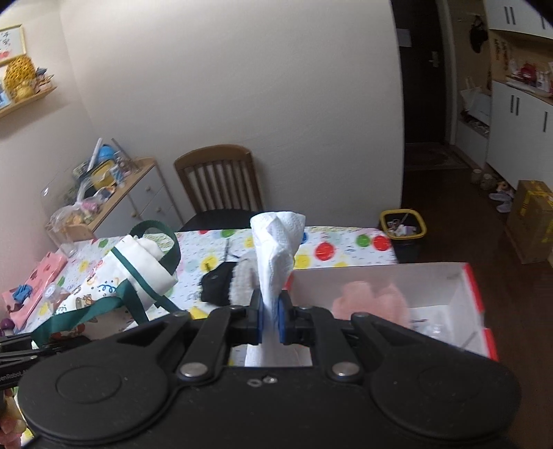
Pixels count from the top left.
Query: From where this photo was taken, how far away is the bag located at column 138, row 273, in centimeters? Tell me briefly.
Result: Roughly 20.2 cm from the viewpoint.
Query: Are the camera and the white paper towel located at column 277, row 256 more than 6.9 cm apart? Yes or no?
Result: yes
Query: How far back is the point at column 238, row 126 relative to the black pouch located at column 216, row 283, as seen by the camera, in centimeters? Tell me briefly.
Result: 62.9 cm.
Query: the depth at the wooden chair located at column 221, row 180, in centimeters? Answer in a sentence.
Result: It's roughly 130.0 cm from the lens.
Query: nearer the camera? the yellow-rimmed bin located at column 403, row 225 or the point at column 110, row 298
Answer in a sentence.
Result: The nearer one is the point at column 110, row 298.
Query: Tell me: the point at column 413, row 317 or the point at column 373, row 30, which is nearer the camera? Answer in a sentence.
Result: The point at column 413, row 317 is the nearer one.
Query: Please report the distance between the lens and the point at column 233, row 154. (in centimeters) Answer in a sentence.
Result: It's 114.3 cm away.
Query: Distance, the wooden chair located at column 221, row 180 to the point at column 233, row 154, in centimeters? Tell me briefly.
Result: 19.6 cm
